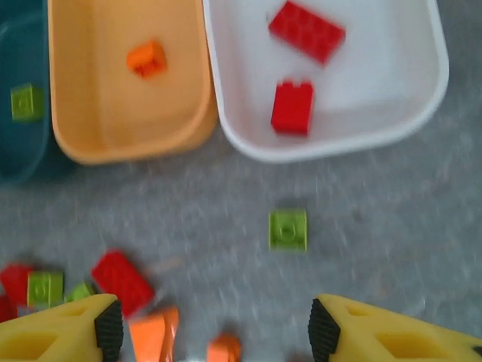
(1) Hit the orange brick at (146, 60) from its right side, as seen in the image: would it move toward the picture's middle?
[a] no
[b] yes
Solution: a
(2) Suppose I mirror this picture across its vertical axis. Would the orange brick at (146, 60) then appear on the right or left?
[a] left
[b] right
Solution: b
